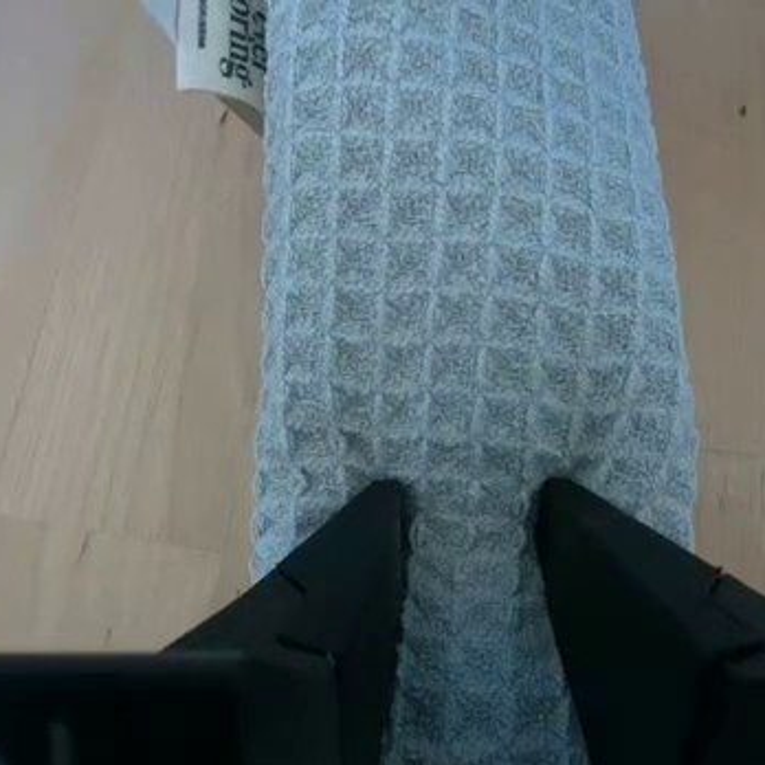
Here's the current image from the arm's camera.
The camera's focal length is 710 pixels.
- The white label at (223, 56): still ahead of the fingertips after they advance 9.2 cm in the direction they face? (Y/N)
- N
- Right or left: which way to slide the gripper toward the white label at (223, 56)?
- left
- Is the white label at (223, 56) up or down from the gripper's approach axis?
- up
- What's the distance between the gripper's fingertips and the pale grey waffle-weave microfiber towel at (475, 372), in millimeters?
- about 25 mm
